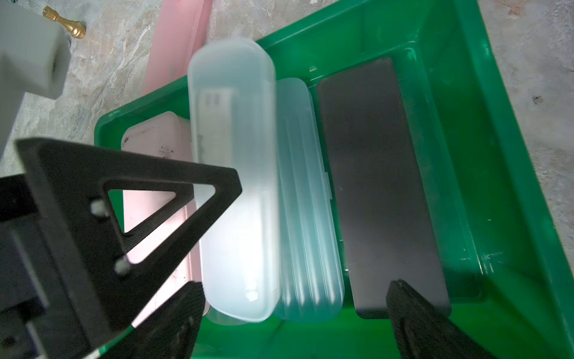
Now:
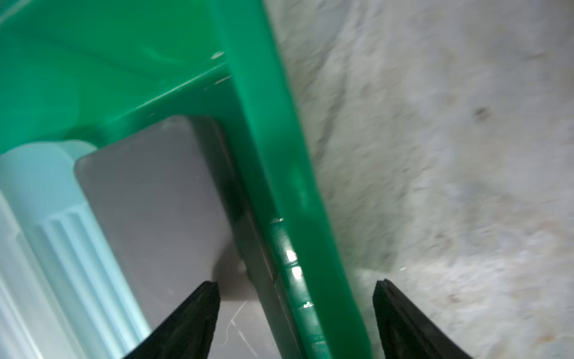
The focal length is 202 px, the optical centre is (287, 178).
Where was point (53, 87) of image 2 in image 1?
[300, 60]
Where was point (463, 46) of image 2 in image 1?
[523, 64]
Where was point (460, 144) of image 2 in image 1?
[523, 115]
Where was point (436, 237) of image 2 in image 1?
hidden
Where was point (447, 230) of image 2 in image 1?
hidden
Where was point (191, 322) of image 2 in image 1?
on the gripper
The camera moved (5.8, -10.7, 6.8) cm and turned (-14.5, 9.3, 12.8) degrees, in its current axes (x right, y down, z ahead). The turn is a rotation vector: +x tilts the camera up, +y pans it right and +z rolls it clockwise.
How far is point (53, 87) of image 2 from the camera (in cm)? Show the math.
Same point in image 1: (300, 60)
Lens distortion: small, but non-square pixels can throw off triangulation
Depth by eye: about 8.7 cm
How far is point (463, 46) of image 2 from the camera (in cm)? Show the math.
Same point in image 1: (523, 64)
Lens distortion: small, but non-square pixels can throw off triangulation
Depth by eye: about 8.6 cm
